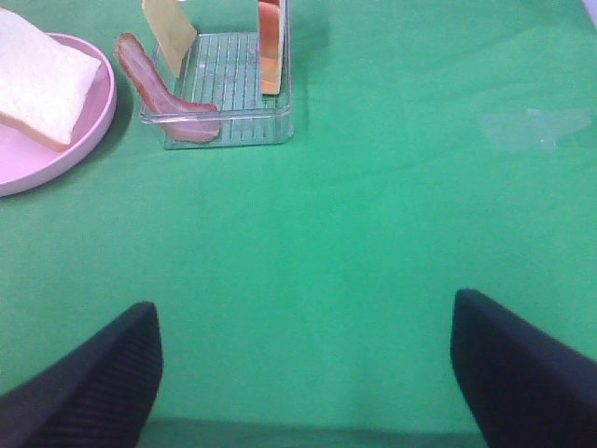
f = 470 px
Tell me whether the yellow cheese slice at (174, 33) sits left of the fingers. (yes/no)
Yes
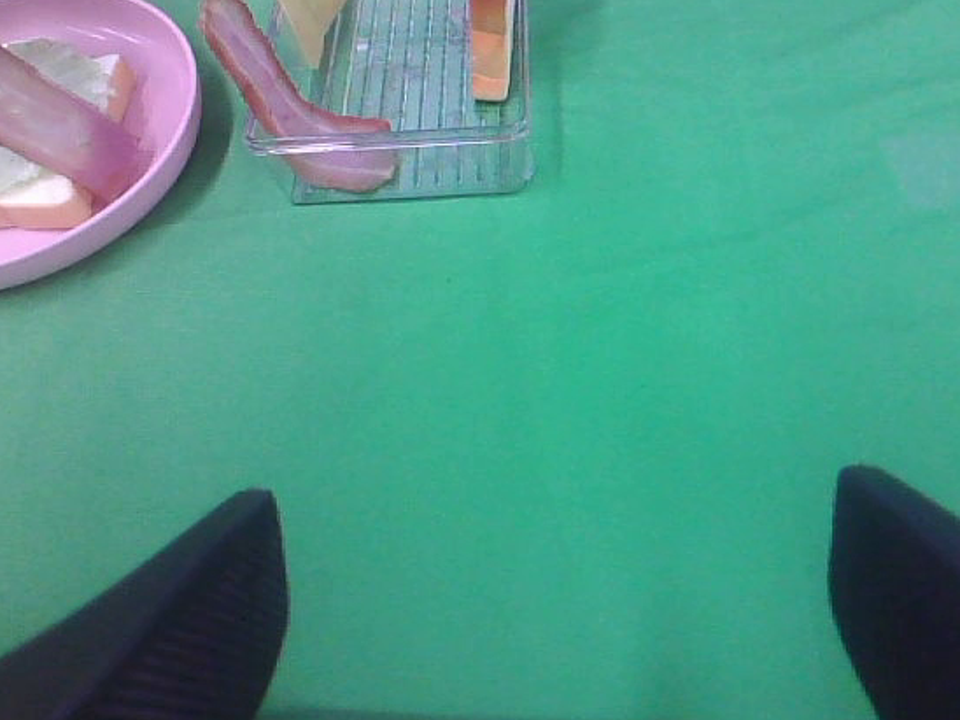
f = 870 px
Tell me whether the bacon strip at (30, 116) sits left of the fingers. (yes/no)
Yes
